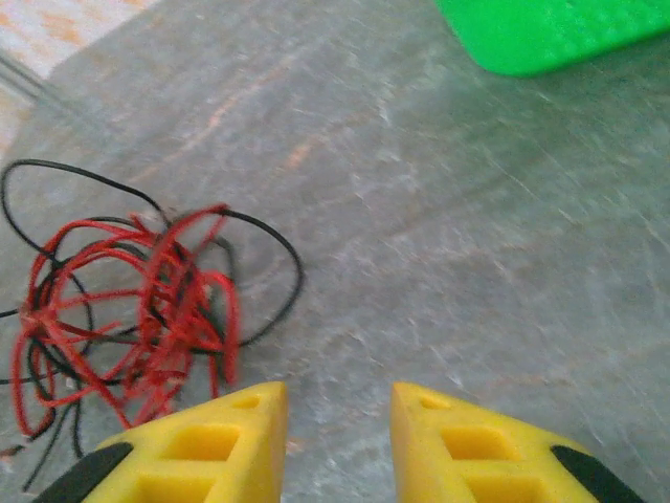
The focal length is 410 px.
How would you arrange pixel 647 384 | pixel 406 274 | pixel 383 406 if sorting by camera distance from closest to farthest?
1. pixel 647 384
2. pixel 383 406
3. pixel 406 274

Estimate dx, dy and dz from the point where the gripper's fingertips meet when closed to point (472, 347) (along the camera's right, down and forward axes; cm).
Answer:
(5.2, 0.4, 6.7)

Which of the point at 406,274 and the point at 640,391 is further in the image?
the point at 406,274

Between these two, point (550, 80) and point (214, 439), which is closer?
point (214, 439)

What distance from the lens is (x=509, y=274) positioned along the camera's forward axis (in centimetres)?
16.6

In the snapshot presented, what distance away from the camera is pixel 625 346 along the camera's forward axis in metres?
0.14

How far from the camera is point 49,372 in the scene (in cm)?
27.9

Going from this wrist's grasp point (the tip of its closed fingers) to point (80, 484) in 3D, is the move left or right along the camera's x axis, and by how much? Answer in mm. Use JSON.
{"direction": "left", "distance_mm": 35}

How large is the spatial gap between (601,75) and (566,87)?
0.01 meters

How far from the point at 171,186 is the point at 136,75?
0.735 ft

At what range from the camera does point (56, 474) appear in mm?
248

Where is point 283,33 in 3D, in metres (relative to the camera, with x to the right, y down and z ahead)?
(-0.047, -0.179, 0.339)

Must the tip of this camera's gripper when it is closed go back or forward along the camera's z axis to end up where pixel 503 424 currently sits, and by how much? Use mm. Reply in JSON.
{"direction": "back", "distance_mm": 23}

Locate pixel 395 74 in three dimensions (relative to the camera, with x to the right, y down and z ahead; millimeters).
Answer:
(34, -106, 250)

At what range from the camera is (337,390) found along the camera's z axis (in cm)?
18.1

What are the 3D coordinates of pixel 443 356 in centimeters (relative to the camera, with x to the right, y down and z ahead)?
(4.2, 4.4, 16.5)

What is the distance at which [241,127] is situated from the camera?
1.014 ft

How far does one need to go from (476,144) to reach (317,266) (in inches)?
3.96

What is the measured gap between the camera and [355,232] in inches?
8.41

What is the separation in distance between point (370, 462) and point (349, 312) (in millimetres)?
64

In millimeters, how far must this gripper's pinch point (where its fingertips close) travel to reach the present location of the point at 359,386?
87

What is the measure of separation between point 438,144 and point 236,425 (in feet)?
0.58

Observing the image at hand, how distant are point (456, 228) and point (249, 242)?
126 millimetres

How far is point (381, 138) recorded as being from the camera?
233 mm

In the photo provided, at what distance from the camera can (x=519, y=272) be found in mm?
164

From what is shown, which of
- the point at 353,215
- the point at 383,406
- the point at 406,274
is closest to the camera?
the point at 383,406

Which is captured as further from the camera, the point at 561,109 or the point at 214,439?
the point at 561,109
